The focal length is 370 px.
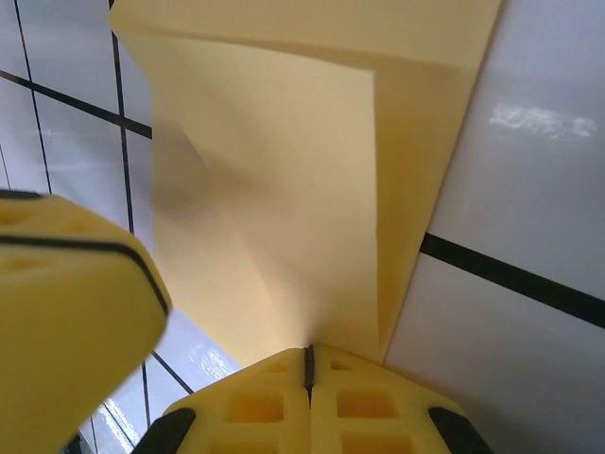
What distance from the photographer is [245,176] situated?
9.4cm

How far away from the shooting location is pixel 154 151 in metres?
0.12

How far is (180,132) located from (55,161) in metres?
0.13

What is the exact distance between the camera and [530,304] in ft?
0.19

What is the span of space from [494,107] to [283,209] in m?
0.05

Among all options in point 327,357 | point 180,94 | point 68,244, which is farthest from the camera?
point 180,94

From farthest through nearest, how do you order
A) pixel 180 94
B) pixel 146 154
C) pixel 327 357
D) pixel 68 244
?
pixel 146 154
pixel 180 94
pixel 327 357
pixel 68 244

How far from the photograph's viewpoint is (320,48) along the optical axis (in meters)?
0.07

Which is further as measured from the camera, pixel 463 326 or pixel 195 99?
pixel 195 99

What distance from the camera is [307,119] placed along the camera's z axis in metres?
0.07

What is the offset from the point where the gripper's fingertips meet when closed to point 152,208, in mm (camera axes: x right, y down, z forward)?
(-56, -42, 41)

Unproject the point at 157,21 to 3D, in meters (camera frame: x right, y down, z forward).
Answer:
(-0.040, -0.058, 0.103)

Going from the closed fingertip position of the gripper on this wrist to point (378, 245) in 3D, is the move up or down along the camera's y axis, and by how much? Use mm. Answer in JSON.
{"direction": "up", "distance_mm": 32}

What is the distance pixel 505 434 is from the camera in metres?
0.07

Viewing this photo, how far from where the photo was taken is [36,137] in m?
0.21

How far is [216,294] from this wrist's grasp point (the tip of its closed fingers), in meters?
0.04

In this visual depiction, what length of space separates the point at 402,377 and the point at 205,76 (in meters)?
0.08

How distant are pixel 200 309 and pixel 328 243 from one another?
0.07 metres

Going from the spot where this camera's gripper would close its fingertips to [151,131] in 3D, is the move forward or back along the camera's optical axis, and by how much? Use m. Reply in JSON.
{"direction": "forward", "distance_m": 0.028}

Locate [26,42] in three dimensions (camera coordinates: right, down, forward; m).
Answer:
(-0.132, -0.091, 0.178)

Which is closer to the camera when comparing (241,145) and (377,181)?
(377,181)

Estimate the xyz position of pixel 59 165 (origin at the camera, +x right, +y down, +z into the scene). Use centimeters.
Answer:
(-12.6, -3.4, 19.2)

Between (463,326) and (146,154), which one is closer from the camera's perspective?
(463,326)

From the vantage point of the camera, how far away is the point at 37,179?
0.23 meters

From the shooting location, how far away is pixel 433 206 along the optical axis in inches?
2.53

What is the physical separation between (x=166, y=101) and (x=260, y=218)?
1.89 inches

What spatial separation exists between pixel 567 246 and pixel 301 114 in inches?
2.03
